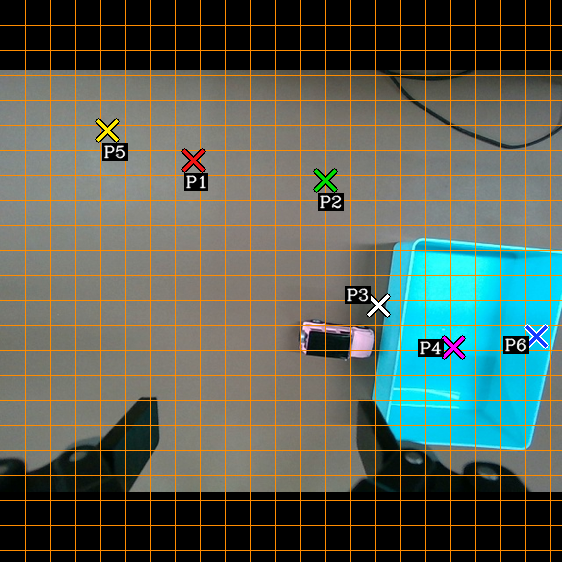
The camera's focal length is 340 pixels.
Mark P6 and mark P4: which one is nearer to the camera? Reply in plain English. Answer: Going with mark P6.
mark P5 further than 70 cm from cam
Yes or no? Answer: No
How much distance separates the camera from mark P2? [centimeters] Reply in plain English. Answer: The camera is 55.3 cm from mark P2.
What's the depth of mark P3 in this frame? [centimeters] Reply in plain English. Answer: Roughly 59.6 cm from the viewpoint.
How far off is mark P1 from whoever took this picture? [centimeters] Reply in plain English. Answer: The camera is 53.9 cm from mark P1.
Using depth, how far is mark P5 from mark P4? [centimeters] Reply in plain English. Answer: ~68.9 cm
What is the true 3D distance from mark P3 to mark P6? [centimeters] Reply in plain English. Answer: Straight line: 24.5 cm.
